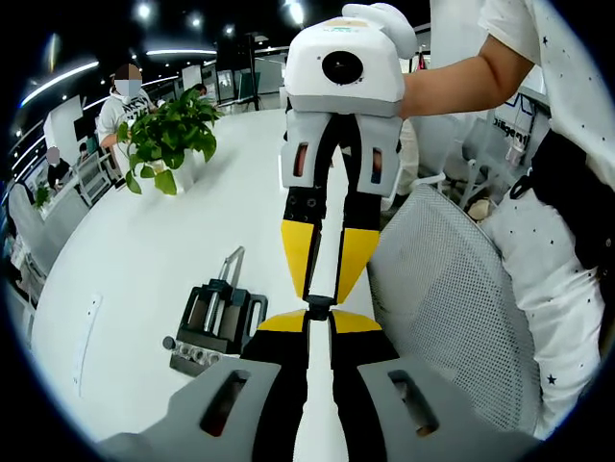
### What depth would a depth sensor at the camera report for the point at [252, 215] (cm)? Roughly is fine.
45

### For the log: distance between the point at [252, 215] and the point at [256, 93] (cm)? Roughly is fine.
159

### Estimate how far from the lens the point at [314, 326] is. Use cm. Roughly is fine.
26

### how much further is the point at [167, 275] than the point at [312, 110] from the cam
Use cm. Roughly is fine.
19

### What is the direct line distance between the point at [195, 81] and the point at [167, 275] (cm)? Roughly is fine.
610

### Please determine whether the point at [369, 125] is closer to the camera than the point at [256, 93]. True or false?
True.

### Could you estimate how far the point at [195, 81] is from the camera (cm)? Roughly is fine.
381

